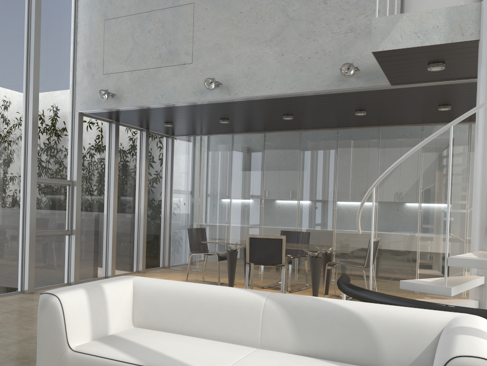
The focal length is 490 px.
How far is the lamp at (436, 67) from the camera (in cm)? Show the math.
Opposite edges: (427, 66), (445, 66)
Actual size ≈ 17.0 cm
Size in pixels = 445 − 427 = 18 px
Distance = focal length × actual size ÷ size in pixels = 490 × 17.0 ÷ 18 = 462.8 cm
